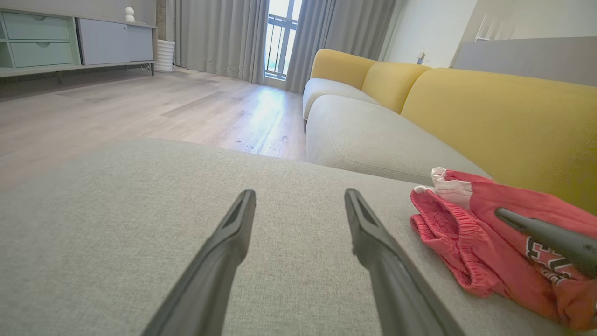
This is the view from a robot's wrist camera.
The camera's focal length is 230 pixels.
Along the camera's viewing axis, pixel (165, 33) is 264.6 cm out.
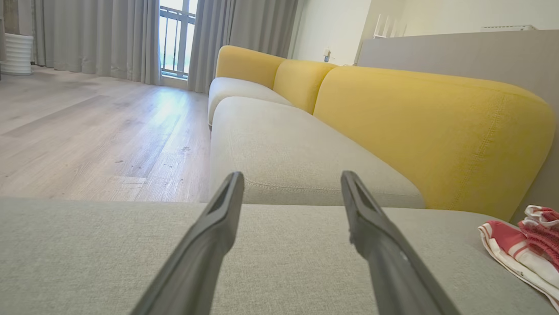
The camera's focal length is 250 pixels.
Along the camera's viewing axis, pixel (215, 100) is 168.6 cm out.
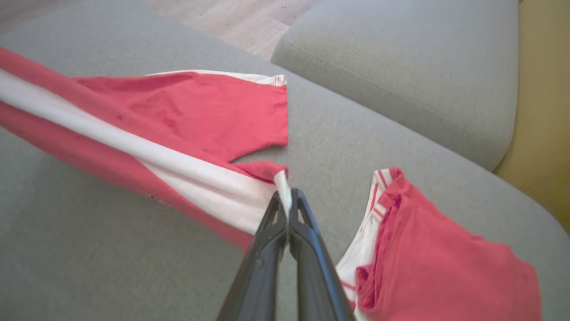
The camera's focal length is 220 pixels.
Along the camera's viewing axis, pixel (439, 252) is 21.8 cm out.
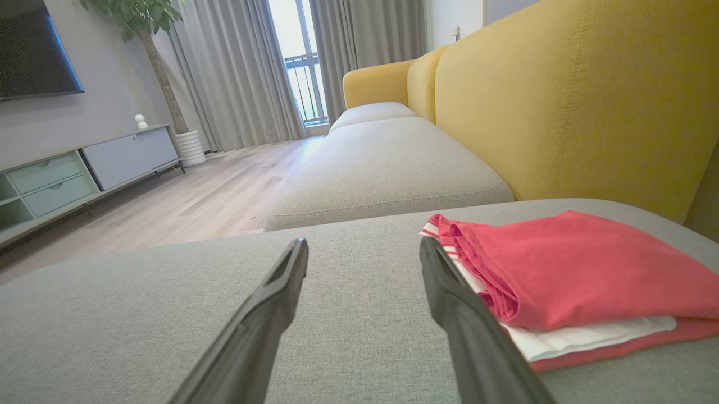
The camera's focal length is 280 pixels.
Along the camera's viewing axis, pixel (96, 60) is 227.8 cm out.
